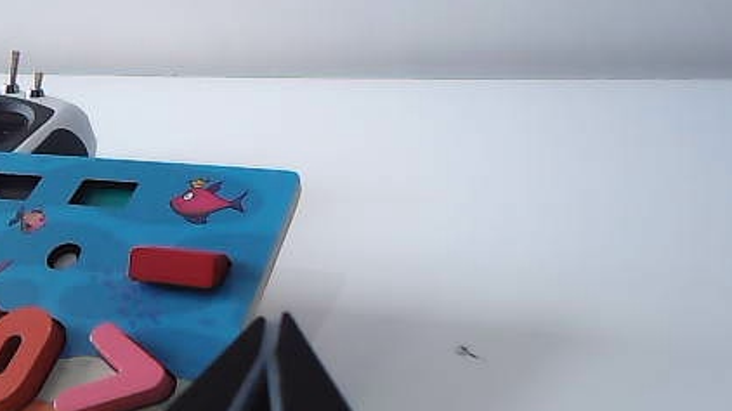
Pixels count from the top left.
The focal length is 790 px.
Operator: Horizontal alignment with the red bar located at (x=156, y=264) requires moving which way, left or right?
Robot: left
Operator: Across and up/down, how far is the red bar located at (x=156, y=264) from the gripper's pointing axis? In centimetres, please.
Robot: left: 4.6 and down: 5.2
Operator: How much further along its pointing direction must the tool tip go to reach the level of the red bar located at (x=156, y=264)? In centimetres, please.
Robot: 12.0
